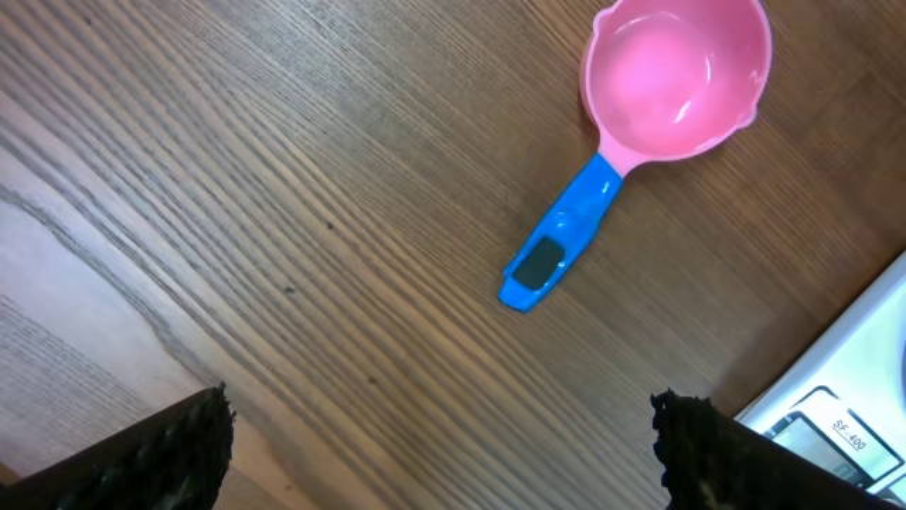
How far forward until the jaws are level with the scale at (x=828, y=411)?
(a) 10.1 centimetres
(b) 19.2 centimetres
a
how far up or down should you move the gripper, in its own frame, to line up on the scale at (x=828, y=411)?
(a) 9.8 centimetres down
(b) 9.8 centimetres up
a
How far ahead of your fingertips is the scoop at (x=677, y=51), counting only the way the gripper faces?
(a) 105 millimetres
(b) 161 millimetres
b
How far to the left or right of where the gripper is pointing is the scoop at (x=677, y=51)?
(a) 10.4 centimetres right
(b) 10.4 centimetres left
a
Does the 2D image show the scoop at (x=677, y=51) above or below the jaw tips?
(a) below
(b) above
b
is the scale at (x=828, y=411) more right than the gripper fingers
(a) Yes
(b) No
a
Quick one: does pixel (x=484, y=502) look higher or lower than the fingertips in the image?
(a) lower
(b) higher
a
